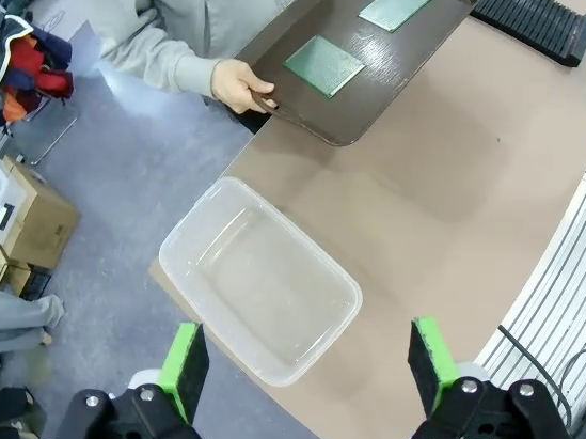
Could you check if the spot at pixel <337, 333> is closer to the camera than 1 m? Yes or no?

Yes.

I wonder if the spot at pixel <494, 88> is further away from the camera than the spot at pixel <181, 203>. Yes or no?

No.

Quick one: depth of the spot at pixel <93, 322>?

1.75 m.

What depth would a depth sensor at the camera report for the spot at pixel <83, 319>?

1.77 m.

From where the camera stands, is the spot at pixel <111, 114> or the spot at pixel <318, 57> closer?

The spot at pixel <318, 57>.

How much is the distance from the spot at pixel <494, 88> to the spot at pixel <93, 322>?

1.96 m.

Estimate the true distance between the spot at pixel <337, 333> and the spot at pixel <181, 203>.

1.41 m.

